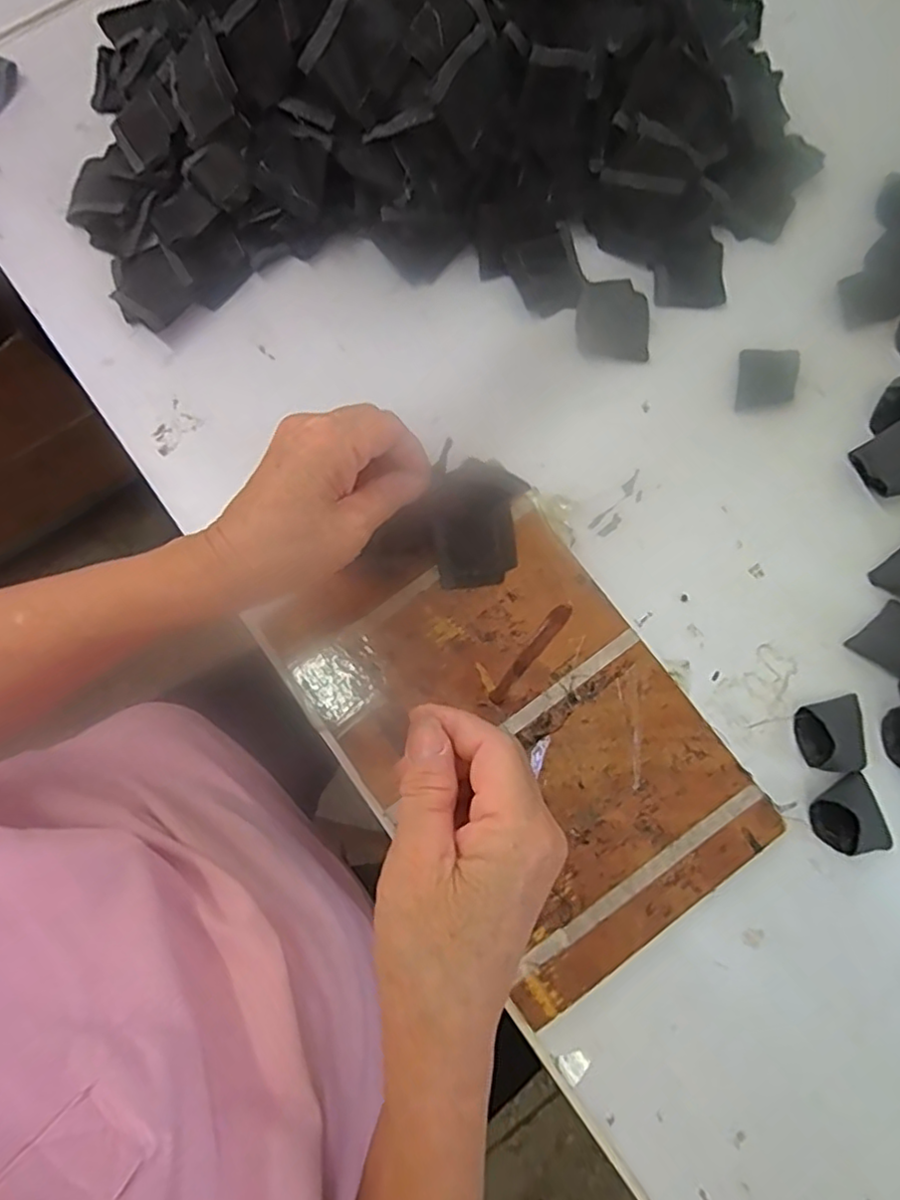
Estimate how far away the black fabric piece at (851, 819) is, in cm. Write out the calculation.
Edges: (850, 773), (886, 851)
Real size ≈ 4.8 cm
Size in the image = √((886 - 850)² + (851 - 773)²) = 86 px
Focal length ≈ 650 px
Depth = focal length · real size / size in the image = 650 · 4.8 / 86 = 36.3 cm
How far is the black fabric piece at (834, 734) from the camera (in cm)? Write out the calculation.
Edges: (844, 695), (844, 774)
Real size ≈ 4.5 cm
Size in the image = 774 - 695 = 79 px
Depth = focal length · real size / size in the image = 650 · 4.5 / 79 = 37.0 cm
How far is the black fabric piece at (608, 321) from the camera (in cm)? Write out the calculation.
Edges: (616, 279), (615, 362)
Real size ≈ 5.5 cm
Size in the image = √((616 - 615)² + (362 - 279)²) = 83 px
Depth = focal length · real size / size in the image = 650 · 5.5 / 83 = 43.1 cm
